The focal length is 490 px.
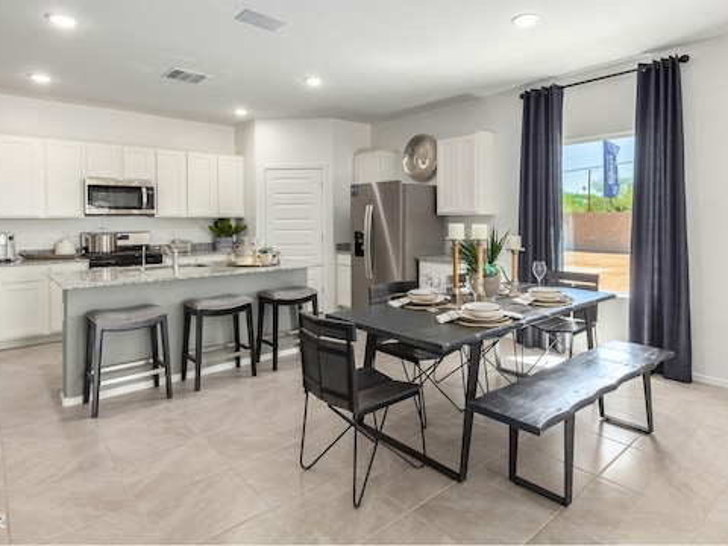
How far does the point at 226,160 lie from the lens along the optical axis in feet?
21.9

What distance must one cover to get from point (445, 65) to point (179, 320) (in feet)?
10.6

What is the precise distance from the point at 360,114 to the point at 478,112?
163cm

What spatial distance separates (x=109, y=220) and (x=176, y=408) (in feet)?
11.5

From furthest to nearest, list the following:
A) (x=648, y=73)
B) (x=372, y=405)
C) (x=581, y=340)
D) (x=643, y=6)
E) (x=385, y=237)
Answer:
1. (x=385, y=237)
2. (x=581, y=340)
3. (x=648, y=73)
4. (x=643, y=6)
5. (x=372, y=405)

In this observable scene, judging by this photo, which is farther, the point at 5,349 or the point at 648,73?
the point at 5,349

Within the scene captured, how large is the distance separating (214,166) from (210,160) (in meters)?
0.10

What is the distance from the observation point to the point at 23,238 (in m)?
5.60

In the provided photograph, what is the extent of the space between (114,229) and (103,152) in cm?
94

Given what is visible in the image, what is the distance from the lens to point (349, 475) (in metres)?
2.56

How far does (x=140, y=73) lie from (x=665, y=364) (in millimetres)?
5349

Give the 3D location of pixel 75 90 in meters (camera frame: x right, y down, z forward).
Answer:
(-3.03, -1.92, 5.22)

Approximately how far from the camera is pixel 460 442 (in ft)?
9.59

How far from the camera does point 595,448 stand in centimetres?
282

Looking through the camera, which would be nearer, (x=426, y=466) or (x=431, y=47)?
(x=426, y=466)

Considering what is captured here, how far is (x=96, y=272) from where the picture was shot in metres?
4.09

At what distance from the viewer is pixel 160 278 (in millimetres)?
3777

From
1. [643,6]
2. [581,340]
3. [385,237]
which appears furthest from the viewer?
[385,237]

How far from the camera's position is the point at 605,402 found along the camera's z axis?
3.50 metres

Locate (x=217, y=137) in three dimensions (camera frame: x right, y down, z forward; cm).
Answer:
(-206, -191, 695)

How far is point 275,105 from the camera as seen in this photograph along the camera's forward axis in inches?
231

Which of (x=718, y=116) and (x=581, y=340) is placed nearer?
(x=718, y=116)

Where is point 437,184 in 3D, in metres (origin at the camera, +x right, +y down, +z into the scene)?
(0.89, -1.07, 5.85)
